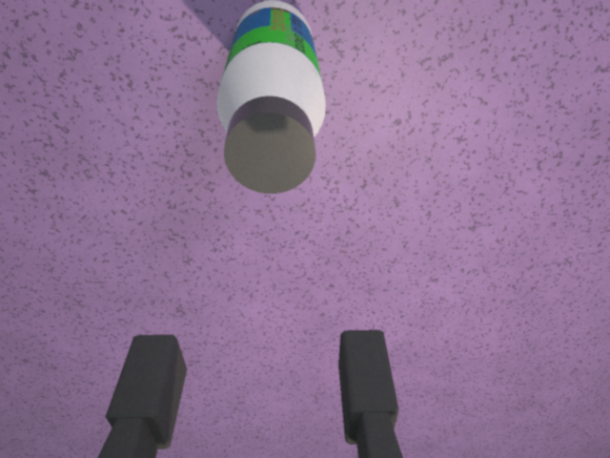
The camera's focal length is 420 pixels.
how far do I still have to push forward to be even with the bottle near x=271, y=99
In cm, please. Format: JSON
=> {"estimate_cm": 7.4}
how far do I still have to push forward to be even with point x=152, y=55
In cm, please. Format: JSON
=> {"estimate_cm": 18.3}
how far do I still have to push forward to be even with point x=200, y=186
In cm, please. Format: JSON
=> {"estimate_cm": 18.4}
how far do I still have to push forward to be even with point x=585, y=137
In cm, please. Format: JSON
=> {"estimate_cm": 19.1}
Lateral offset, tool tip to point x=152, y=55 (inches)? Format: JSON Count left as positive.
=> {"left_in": 2.8}
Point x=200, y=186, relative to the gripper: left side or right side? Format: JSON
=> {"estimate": "left"}
